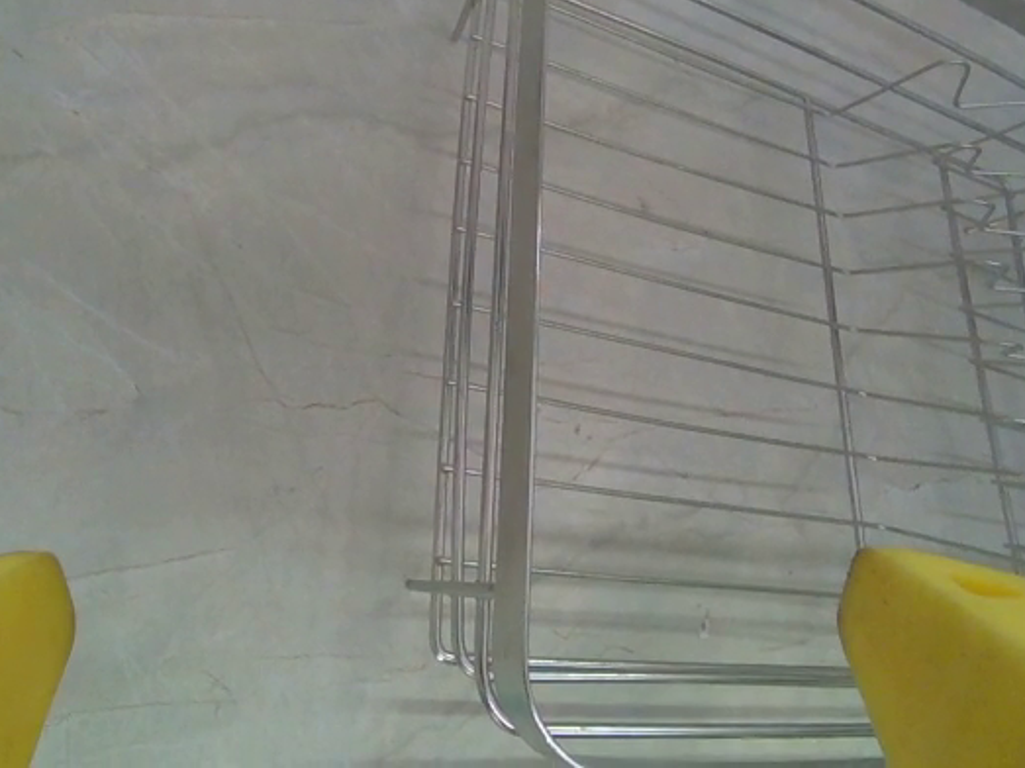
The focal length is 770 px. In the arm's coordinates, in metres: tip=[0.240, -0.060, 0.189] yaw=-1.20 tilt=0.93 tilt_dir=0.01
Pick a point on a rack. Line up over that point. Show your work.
Rack: at (765, 292)
Where the gripper would land: (209, 609)
Error right in the picture ≈ 0.254 m
Error up in the picture ≈ 0.148 m
Picture right, in the arm's axes = (cos(yaw), sin(yaw)) = (cos(-1.20), sin(-1.20)) = (0.362, -0.932)
Picture up, in the arm's axes = (-sin(yaw), cos(yaw)) = (0.932, 0.362)
Move = error right · picture right + error up · picture up = 0.254 · (0.362, -0.932) + 0.148 · (0.932, 0.362) = (0.230, -0.183) m
Goal = tip + move = (0.240, -0.060) + (0.230, -0.183) = (0.470, -0.243) m
Length of the move = √(0.230² + (-0.183)²) = 0.294 m
Lined up before moving (within 0.02 m)? 0.294 ≥ 0.02, so no
